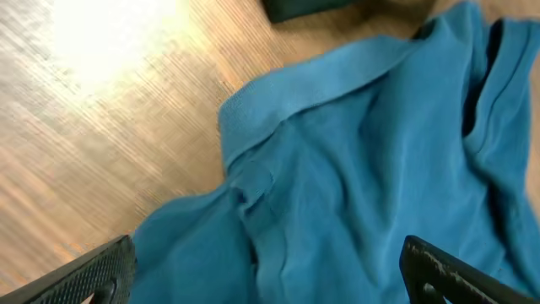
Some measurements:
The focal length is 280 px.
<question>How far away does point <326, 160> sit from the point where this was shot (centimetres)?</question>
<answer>It's roughly 21.3 centimetres from the lens.</answer>
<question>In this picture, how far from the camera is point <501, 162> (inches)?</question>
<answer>Close to 10.4 inches.</answer>
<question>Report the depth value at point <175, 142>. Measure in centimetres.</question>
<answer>The camera is 18.3 centimetres from point <175, 142>.</answer>
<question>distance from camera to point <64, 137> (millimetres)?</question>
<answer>About 161 millimetres from the camera.</answer>
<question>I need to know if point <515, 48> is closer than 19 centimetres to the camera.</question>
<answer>No</answer>
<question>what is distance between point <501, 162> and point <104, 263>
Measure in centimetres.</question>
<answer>Looks like 33.0 centimetres.</answer>
